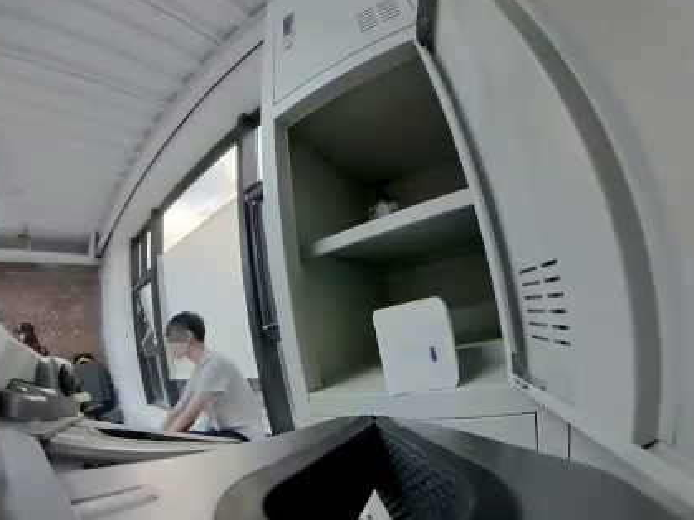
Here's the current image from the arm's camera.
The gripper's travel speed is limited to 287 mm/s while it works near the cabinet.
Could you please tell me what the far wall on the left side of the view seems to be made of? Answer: The far wall seems to be made of brick.
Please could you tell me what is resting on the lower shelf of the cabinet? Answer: A white, box-like object with rounded corners is resting on the lower shelf.
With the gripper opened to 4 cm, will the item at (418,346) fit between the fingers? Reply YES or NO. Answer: NO
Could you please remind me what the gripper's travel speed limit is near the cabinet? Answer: The gripper's travel speed limit is 287 mm/s.
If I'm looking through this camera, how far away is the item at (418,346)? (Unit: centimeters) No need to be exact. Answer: 24
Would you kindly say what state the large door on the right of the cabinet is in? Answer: Wide open
